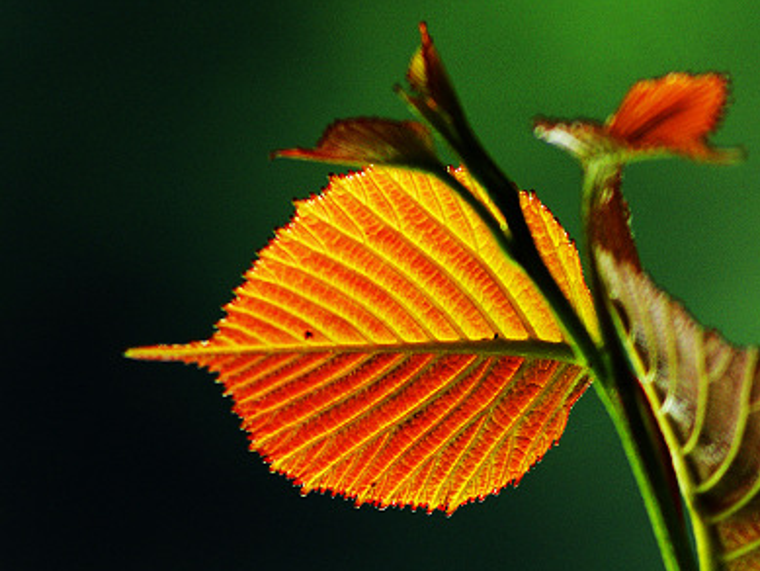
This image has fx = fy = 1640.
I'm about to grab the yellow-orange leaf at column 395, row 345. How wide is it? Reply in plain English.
To fit around the yellow-orange leaf at column 395, row 345, the fingers should spread 1.7 inches.
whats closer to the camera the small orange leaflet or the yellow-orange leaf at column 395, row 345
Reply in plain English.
Of the small orange leaflet and the yellow-orange leaf at column 395, row 345, the one in front from the camera's view is the small orange leaflet.
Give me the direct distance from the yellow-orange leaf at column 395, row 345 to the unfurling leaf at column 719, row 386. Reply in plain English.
The distance separating the yellow-orange leaf at column 395, row 345 and the unfurling leaf at column 719, row 386 is roughly 1.9 inches.
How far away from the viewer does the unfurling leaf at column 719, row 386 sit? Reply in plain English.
Seen from the camera, the unfurling leaf at column 719, row 386 lies at a depth of 7.0 inches.
